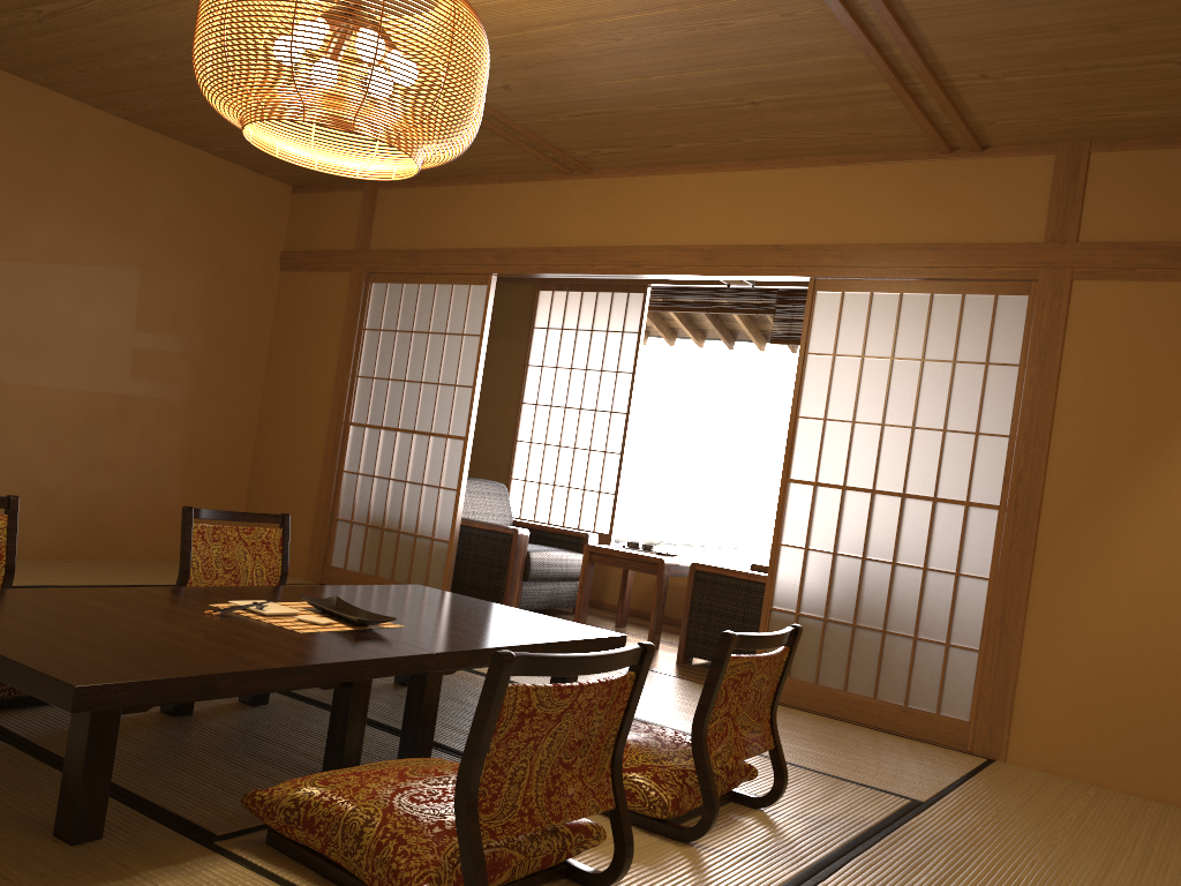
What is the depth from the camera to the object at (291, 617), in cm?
301.0
